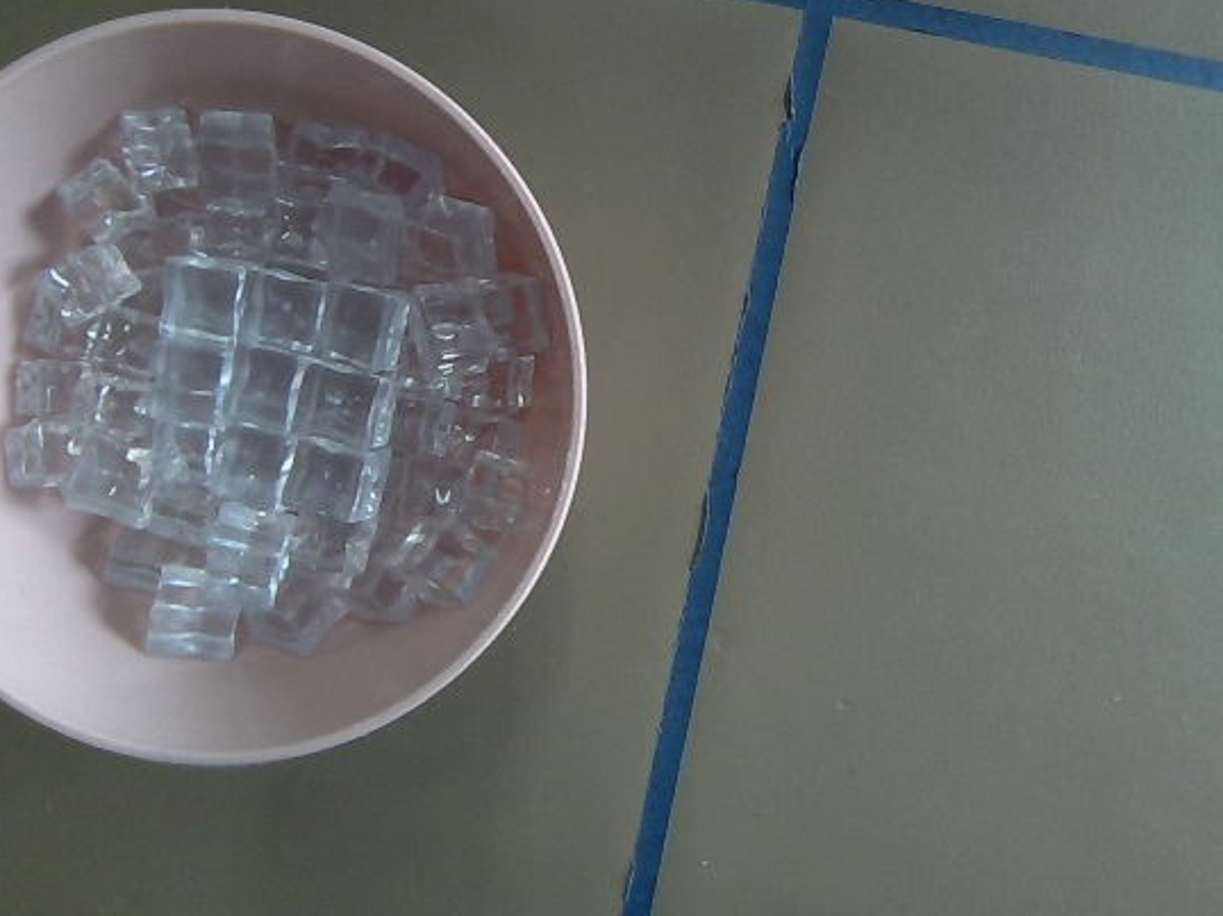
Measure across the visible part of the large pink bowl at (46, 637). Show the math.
True size ≈ 19.9 cm
Edge pixels: (269, 17), (269, 760)
Size in pixels = 760 − 17 = 743 px
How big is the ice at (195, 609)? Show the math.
True size ≈ 2.7 cm
Edge pixels: (187, 656), (202, 569)
Size in pixels = √((202 − 187)² + (656 − 569)²) = 88 px
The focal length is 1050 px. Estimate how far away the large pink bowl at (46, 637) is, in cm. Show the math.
Distance from the camera = focal length × true size ÷ size in pixels = 1050 × 19.9 ÷ 743 = 28.1 cm
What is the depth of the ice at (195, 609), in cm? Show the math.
Distance from the camera = focal length × true size ÷ size in pixels = 1050 × 2.7 ÷ 88 = 32.2 cm
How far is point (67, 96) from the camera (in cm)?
29.6
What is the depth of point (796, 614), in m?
0.374
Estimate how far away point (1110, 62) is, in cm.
36.7
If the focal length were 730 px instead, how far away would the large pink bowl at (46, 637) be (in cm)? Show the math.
Distance from the camera = focal length × true size ÷ size in pixels = 730 × 19.9 ÷ 743 = 19.6 cm
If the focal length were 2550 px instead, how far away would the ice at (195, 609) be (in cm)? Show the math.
Distance from the camera = focal length × true size ÷ size in pixels = 2550 × 2.7 ÷ 88 = 78.2 cm
